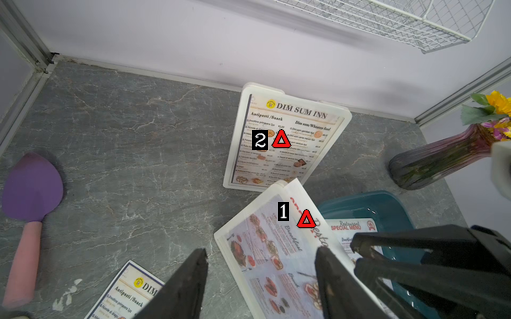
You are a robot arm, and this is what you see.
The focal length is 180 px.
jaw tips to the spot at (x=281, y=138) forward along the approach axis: 8 inches
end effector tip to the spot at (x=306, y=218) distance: 4 inches
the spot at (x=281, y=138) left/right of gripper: Right
